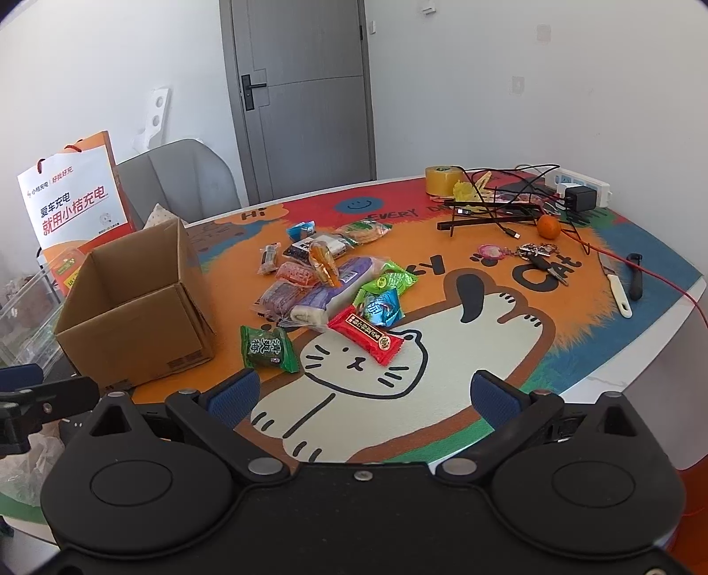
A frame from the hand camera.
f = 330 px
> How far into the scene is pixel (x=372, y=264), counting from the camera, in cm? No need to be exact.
It's about 39 cm away.
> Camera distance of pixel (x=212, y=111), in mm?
Close to 1607 mm.
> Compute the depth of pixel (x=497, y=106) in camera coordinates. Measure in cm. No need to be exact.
I'd estimate 88 cm.
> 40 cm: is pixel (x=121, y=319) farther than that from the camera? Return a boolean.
false
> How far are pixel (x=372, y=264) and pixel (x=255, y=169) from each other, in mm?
It's about 1820 mm.
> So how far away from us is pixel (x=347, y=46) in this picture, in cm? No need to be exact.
163 cm or so.
